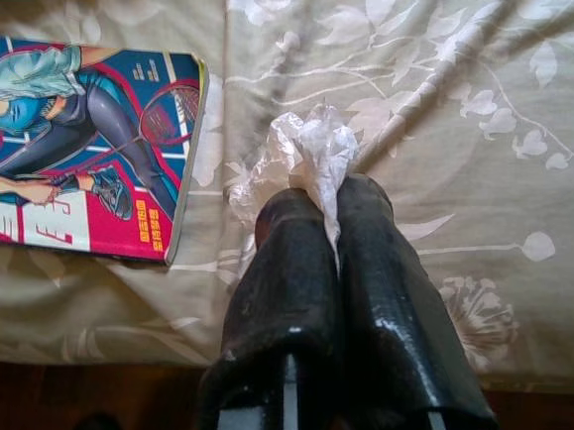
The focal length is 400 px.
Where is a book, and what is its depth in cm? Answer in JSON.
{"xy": [94, 149], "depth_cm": 24.1}
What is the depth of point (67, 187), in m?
0.236
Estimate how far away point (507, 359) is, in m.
0.257
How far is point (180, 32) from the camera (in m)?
0.265
